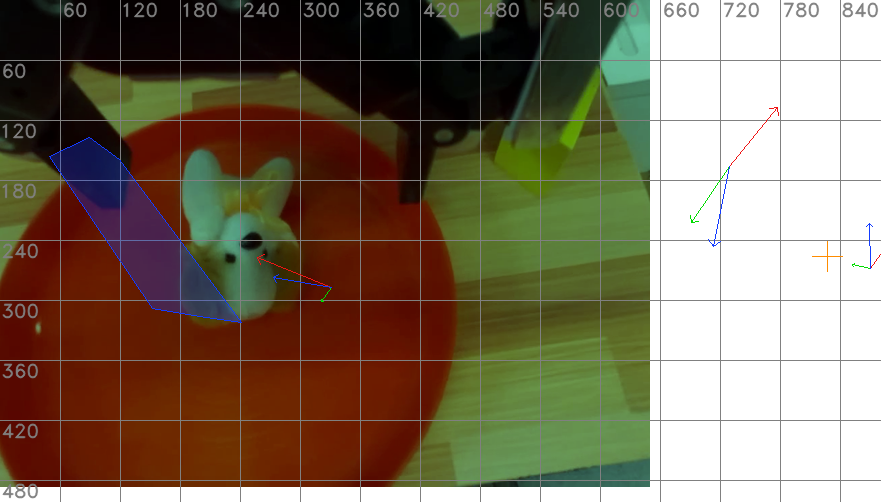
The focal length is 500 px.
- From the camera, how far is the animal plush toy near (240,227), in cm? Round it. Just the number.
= 20
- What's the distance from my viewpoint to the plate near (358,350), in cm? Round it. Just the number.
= 20
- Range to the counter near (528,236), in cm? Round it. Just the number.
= 22
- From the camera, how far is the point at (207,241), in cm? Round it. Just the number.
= 20
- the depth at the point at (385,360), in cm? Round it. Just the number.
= 20
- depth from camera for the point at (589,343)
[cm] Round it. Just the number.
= 20
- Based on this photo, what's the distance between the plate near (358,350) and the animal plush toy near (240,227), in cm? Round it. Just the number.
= 7
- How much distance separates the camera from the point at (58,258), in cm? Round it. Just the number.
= 22
